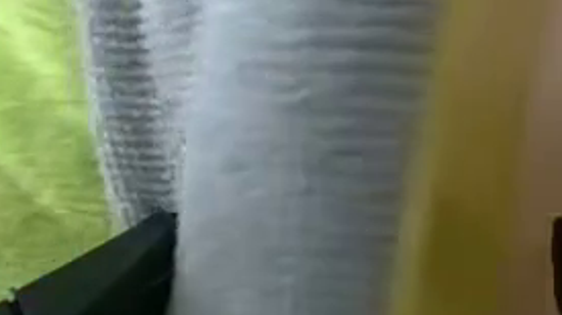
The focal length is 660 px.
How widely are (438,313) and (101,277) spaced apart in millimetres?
76

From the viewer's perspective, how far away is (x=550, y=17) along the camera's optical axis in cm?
12.7

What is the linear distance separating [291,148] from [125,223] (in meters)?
0.04

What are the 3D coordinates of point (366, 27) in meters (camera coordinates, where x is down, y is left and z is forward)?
(-0.015, -0.010, 0.076)

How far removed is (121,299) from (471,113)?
0.08 m

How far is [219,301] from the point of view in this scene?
0.265ft

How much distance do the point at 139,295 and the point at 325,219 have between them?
1.09 inches

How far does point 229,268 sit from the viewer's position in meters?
0.08

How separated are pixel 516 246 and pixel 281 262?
69mm

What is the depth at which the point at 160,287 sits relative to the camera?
0.09 metres

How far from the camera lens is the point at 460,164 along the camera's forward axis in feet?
0.43

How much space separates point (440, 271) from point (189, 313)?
6.6cm

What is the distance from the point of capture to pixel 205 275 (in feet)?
0.27

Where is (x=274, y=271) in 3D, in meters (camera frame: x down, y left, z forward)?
(0.013, 0.001, 0.079)

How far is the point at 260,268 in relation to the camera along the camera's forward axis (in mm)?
79

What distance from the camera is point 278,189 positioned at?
0.256 ft

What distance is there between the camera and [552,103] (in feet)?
0.42

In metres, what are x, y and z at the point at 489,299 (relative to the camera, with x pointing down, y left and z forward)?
(0.028, -0.042, 0.133)
